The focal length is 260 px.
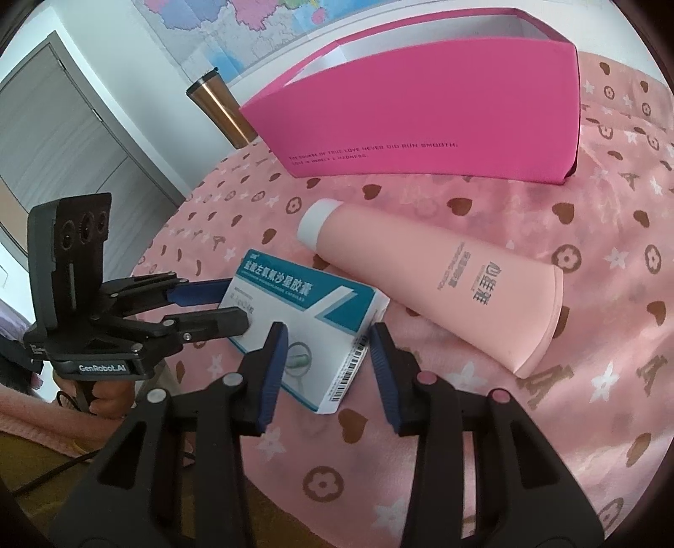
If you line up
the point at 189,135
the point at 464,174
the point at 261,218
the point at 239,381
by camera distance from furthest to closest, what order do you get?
the point at 189,135
the point at 261,218
the point at 464,174
the point at 239,381

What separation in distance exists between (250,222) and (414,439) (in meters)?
0.26

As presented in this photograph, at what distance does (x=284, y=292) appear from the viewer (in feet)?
0.49

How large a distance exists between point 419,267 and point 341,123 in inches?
5.46

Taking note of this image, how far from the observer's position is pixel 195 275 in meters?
0.27

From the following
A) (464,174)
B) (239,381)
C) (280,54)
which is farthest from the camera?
(280,54)

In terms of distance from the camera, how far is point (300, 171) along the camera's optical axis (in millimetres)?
278

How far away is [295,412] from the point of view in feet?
0.42

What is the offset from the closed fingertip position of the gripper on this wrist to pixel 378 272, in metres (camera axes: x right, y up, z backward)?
(0.027, 0.032, -0.010)

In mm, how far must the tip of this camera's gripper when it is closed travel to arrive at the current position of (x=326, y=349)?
11

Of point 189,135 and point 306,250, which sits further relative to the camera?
point 189,135

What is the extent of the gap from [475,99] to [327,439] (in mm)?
211

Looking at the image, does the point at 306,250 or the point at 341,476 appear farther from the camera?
the point at 306,250

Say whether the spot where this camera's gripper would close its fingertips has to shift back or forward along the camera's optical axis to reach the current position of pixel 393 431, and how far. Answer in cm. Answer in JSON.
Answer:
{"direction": "back", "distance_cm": 3.2}

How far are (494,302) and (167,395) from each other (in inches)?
5.31

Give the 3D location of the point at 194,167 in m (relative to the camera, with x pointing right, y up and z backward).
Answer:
(-0.666, 0.488, -1.119)

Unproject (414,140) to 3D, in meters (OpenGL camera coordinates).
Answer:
(0.066, 0.094, -0.172)

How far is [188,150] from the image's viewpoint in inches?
39.30

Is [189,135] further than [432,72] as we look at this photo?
Yes

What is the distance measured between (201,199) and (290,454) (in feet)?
1.42

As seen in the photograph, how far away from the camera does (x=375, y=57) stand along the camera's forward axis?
0.406ft

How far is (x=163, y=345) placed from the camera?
11.8 centimetres

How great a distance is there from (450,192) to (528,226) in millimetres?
65

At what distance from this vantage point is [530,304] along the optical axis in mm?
91

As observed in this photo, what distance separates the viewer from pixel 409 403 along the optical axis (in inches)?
2.72

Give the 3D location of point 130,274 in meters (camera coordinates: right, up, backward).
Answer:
(-1.085, -0.052, -1.133)

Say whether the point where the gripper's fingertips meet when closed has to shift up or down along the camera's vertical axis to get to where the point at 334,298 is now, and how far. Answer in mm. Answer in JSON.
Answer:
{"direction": "up", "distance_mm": 20}
